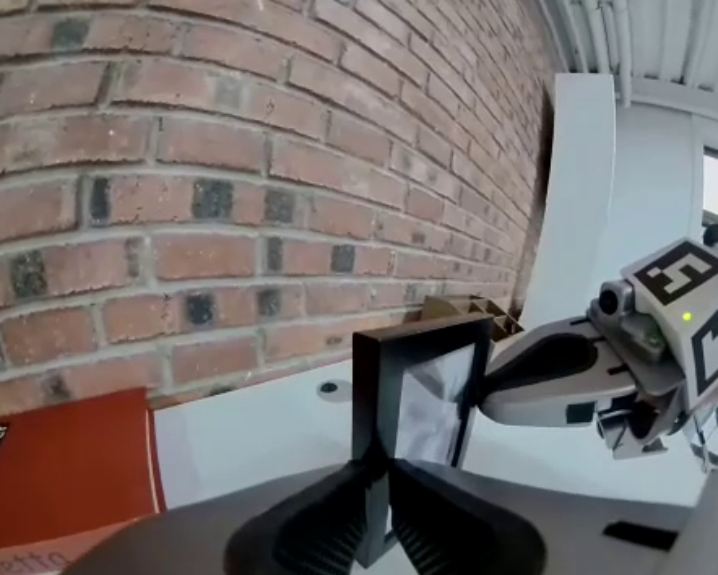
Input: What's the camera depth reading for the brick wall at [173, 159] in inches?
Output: Somewhere near 8.0 in.
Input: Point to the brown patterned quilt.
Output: I can't tell, because I don't see any brown patterned quilt.
